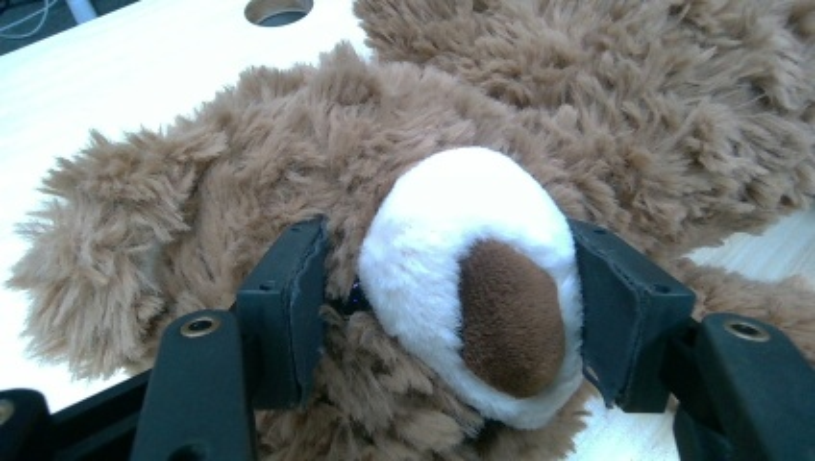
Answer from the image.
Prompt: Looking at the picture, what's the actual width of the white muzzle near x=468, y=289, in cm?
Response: That'd be about 4.6 cm.

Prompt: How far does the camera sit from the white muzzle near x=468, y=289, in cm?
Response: Around 6.7 cm.

